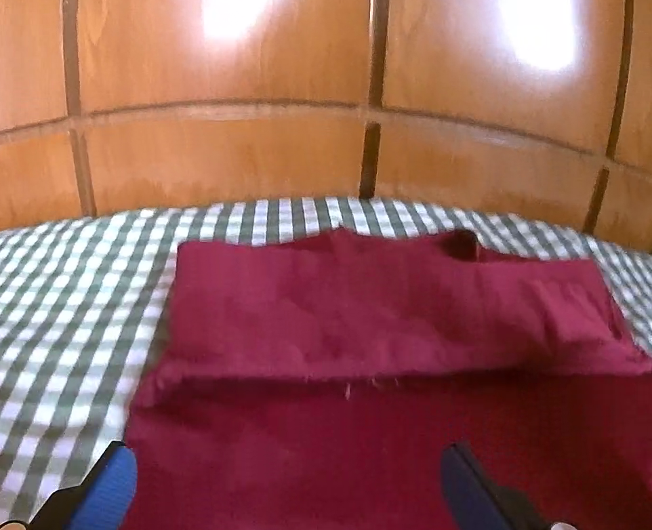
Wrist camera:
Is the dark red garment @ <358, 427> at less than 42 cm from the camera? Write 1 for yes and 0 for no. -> 1
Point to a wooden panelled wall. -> <222, 54>
